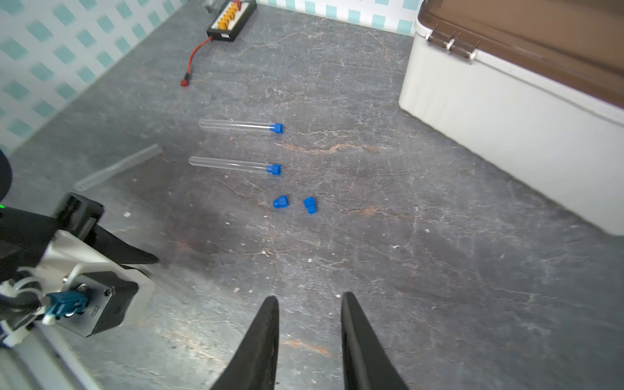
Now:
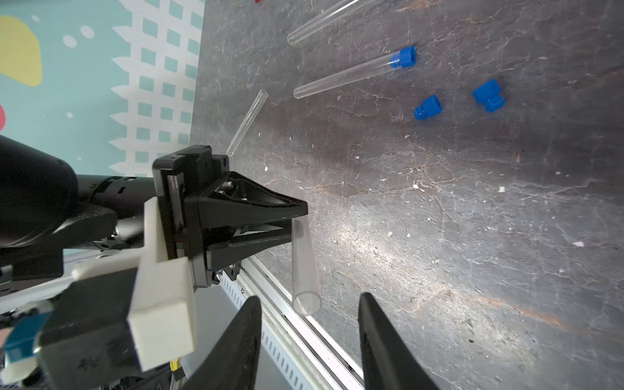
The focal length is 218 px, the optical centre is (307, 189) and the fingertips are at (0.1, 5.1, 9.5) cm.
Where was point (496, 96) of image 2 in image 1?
[313, 206]
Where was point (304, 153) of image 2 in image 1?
[180, 209]
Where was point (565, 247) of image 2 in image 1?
[332, 298]
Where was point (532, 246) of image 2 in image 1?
[319, 298]
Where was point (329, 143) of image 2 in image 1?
[207, 207]
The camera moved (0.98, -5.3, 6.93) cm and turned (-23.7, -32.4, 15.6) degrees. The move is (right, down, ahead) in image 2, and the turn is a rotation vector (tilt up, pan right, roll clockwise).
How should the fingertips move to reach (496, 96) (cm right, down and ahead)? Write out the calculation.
Same point in image 1: (313, 206)
Lens distortion: small
With the camera's turn undone = (313, 206) rotated by (23.7, 32.4, -15.6) degrees = (451, 81)
Parallax in x = 451 - 496 = -45 px
Pixels from centre = 451 - 307 = 144 px
Depth = (focal length * move right - pixels from centre * move ahead) / parallax = (218 * 0.98 - 144 * 6.93) / (-45) = (213.64 - 997.92) / (-45) = -784.28 / (-45) = 17.4 cm
Right of the camera ~ 15.1 cm
Down from the camera ~ -6.9 cm
Offset = (right, down, depth) - fingertips = (15.1, -6.9, 17.4) - (0.1, 5.1, 9.5) = (15.0, -12.0, 7.9) cm
Between the fingers? no
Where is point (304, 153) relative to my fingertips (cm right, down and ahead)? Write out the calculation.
Same point in image 1: (180, 209)
Lens distortion: small, but non-square pixels can throw off triangulation
Estimated depth ~ 31.6 cm
Right of the camera ~ -0.4 cm
Down from the camera ~ -4.9 cm
Offset = (right, down, depth) - fingertips = (-0.4, -4.9, 31.6) - (0.1, 5.1, 9.5) = (-0.5, -10.0, 22.1) cm
Between the fingers? no
